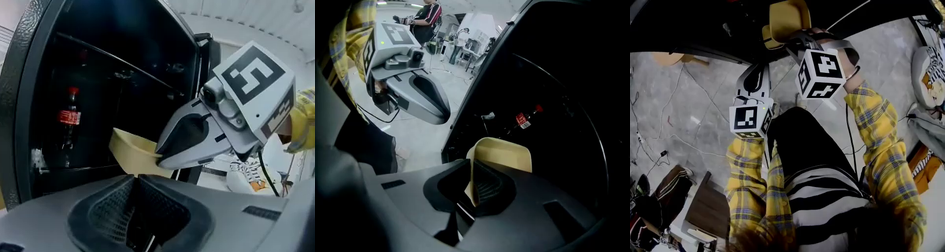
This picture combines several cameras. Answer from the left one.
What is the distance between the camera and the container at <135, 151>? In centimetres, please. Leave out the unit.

17.8

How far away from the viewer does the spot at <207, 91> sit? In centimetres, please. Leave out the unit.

14.8

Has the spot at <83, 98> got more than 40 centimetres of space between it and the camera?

Nope.

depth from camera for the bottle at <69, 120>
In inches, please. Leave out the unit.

8.7

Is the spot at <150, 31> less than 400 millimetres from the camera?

Yep.

